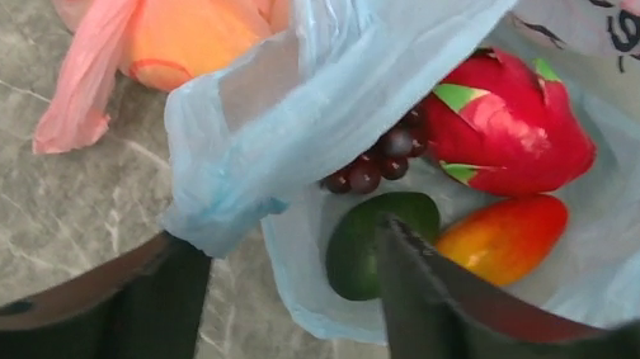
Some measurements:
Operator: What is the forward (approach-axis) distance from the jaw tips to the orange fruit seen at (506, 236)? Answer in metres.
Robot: 0.09 m forward.
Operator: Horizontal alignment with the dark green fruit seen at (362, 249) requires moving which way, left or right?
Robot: Right.
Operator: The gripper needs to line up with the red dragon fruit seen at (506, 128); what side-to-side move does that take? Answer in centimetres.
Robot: It's 12 cm right.
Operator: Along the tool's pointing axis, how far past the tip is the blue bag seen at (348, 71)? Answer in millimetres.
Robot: 14 mm along the approach axis.
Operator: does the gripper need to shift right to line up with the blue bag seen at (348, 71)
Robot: Yes
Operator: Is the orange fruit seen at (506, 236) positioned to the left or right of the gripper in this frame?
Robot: Looks like right.
